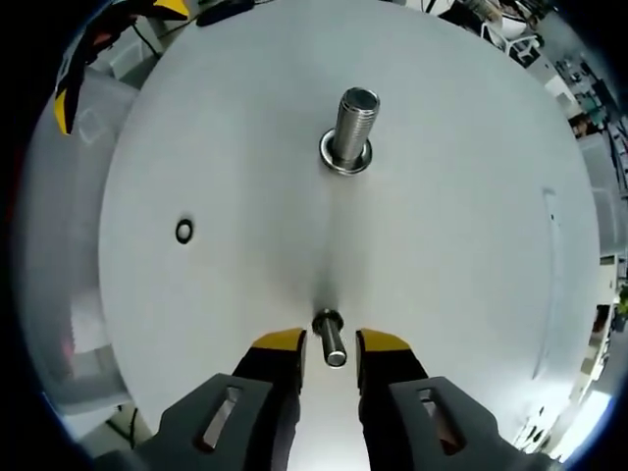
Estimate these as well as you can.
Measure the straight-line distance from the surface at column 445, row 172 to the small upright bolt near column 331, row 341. approx. 6.4 in
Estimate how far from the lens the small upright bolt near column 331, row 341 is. approx. 4.2 in
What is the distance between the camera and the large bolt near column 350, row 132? approx. 3.9 in
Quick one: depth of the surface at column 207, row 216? approx. 5.5 in
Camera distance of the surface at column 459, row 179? approx. 6.0 in
